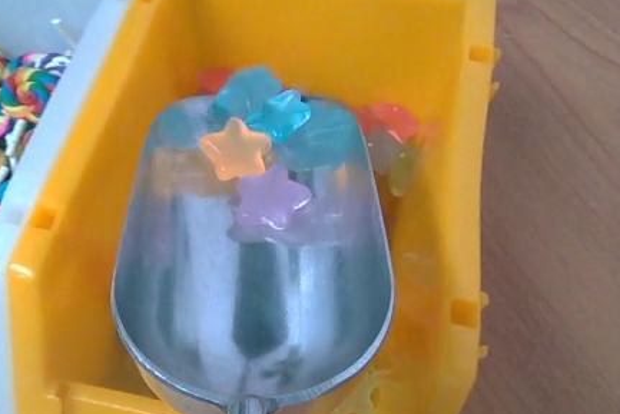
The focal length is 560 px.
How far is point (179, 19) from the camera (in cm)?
20.4
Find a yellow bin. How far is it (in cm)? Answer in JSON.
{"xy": [361, 33], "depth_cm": 20.7}
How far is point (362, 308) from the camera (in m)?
0.111
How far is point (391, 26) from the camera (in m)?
0.201
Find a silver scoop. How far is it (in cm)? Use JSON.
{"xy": [244, 323], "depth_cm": 11.3}
